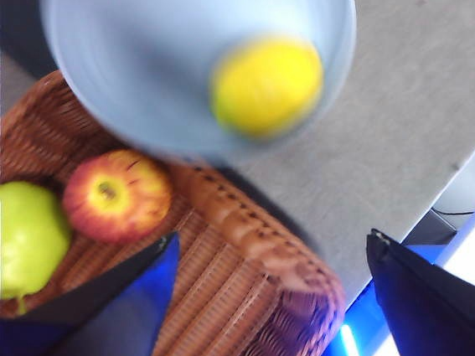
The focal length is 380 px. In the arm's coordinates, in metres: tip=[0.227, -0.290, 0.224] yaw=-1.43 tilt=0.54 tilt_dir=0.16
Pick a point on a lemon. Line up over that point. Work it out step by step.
Lemon: pixel (266, 82)
Going straight down, the gripper lands at: (277, 239)
Offset right in the picture ~ -0.005 m
Offset up in the picture ~ 0.093 m
Picture right, in the arm's axes = (cos(yaw), sin(yaw)) = (cos(-1.43), sin(-1.43)) = (0.140, -0.990)
Picture up, in the arm's axes = (-sin(yaw), cos(yaw)) = (0.990, 0.140)
Move = offset right * picture right + offset up * picture up = -0.005 * (0.140, -0.990) + 0.093 * (0.990, 0.140) = (0.091, 0.018) m
New position = tip + move = (0.227, -0.290) + (0.091, 0.018) = (0.318, -0.272) m
Length of the move = sqrt(0.091**2 + 0.018**2) = 0.093 m
Already lined up (within 0.02 m)? 0.093 >= 0.02, so no
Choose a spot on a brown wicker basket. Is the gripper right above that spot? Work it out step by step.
Brown wicker basket: pixel (257, 301)
Going straight down, the gripper lands at: (277, 239)
Offset right in the picture ~ -0.019 m
Offset up in the picture ~ -0.053 m
Picture right, in the arm's axes = (cos(yaw), sin(yaw)) = (cos(-1.43), sin(-1.43)) = (0.140, -0.990)
Picture up, in the arm's axes = (-sin(yaw), cos(yaw)) = (0.990, 0.140)
Move = offset right * picture right + offset up * picture up = -0.019 * (0.140, -0.990) + (-0.053) * (0.990, 0.140) = (-0.055, 0.011) m
New position = tip + move = (0.227, -0.290) + (-0.055, 0.011) = (0.172, -0.279) m
Length of the move = sqrt((-0.055)**2 + 0.011**2) = 0.056 m
Lined up (within 0.02 m)? 0.056 >= 0.02, so no
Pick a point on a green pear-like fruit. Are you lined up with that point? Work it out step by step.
Green pear-like fruit: pixel (36, 232)
Going straight down, the gripper lands at: (277, 239)
Offset right in the picture ~ -0.176 m
Offset up in the picture ~ 0.008 m
Picture right, in the arm's axes = (cos(yaw), sin(yaw)) = (cos(-1.43), sin(-1.43)) = (0.140, -0.990)
Picture up, in the arm's axes = (-sin(yaw), cos(yaw)) = (0.990, 0.140)
Move = offset right * picture right + offset up * picture up = -0.176 * (0.140, -0.990) + 0.008 * (0.990, 0.140) = (-0.017, 0.175) m
New position = tip + move = (0.227, -0.290) + (-0.017, 0.175) = (0.210, -0.115) m
Length of the move = sqrt((-0.017)**2 + 0.175**2) = 0.176 m
Lined up (within 0.02 m)? 0.176 >= 0.02, so no
